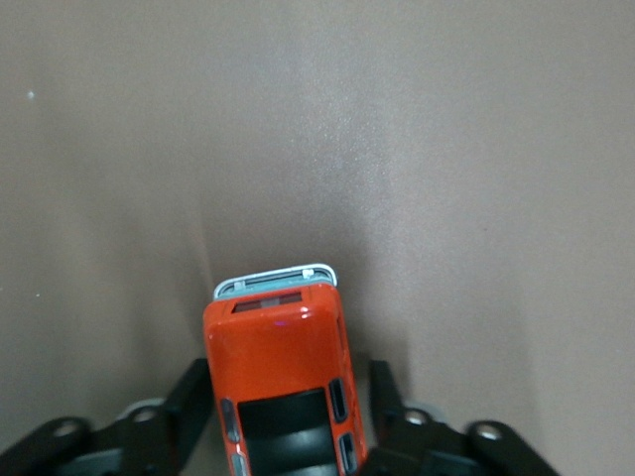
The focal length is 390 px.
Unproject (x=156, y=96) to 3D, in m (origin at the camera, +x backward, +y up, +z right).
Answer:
(-0.162, 0.061, -0.070)

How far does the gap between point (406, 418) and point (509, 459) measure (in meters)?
0.03

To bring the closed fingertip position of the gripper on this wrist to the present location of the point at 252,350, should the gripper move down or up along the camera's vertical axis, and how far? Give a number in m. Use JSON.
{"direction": "up", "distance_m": 0.025}

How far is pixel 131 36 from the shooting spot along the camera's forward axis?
16.0 centimetres

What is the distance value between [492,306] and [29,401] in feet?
0.69

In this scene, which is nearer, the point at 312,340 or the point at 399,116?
the point at 312,340

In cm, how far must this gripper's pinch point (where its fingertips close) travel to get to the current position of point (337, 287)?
4.3

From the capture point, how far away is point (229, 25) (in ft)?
0.53

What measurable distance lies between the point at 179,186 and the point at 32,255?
70mm

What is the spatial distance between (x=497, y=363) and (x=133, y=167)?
183 millimetres

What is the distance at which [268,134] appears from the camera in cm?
16.5

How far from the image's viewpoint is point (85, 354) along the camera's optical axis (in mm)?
167

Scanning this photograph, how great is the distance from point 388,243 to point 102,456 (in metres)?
0.12

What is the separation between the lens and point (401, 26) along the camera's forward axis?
0.539ft

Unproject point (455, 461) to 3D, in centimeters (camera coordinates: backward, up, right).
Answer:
(-10.1, -5.9, 3.6)

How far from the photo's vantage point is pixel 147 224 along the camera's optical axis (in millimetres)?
165

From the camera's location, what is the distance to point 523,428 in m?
0.18

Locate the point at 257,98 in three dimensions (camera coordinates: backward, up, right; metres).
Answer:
(-0.164, 0.060, -0.027)

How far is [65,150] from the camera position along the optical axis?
162 millimetres

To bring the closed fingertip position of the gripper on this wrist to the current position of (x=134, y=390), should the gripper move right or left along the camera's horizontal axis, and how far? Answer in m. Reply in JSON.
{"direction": "left", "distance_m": 0.071}

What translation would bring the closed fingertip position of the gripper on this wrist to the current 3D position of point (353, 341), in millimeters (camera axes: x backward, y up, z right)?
(-7, 14, 26)

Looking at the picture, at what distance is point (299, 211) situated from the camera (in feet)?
0.55

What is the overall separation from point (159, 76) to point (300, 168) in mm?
71

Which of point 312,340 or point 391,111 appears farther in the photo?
point 391,111

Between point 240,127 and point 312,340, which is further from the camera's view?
point 240,127
